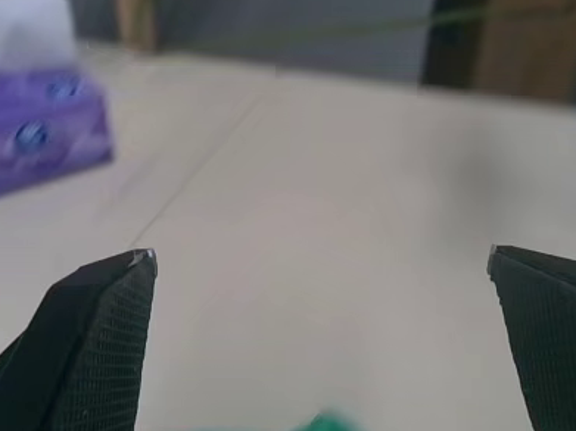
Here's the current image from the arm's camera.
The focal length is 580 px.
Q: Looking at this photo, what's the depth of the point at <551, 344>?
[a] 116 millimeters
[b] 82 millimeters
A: b
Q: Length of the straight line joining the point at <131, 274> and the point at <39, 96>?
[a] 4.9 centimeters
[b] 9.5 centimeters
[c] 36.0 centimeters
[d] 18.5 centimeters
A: c
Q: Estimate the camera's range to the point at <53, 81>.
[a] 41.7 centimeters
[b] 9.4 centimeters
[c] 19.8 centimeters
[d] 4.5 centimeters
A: a
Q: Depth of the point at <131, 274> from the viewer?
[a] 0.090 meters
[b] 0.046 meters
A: a
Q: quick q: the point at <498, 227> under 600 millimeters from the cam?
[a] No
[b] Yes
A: b
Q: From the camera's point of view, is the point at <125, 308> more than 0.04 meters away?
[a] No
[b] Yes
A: b
